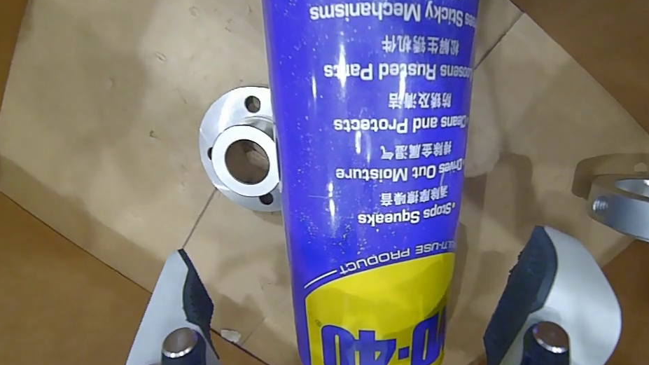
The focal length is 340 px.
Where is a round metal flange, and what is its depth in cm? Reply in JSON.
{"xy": [237, 147], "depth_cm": 14.9}
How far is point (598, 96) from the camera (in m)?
0.138
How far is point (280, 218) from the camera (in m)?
0.172
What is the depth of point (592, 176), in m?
0.151
